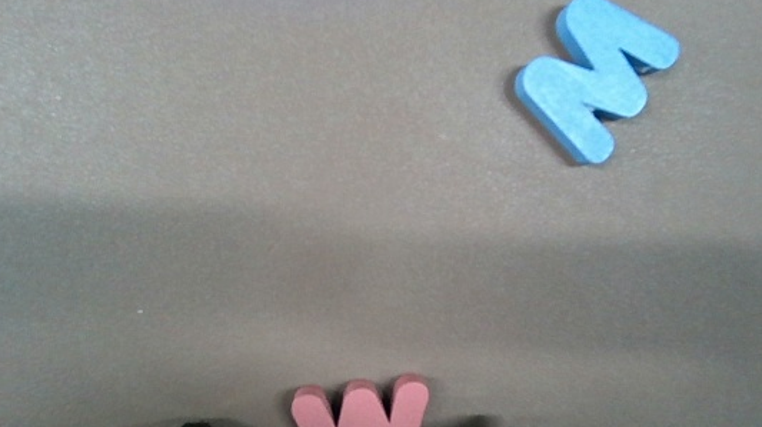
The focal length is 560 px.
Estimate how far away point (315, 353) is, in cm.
15.0
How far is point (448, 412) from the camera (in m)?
0.155
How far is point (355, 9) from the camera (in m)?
0.141
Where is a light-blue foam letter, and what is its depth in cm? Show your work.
Pixel: (615, 47)
Edge pixels: (552, 132), (633, 14)
Apparent size = sqrt((633 - 552)^2 + (132 - 14)^2) = 143 px
True size ≈ 3.6 cm
Depth = focal length * true size / apparent size = 560 * 3.6 / 143 = 14.1 cm
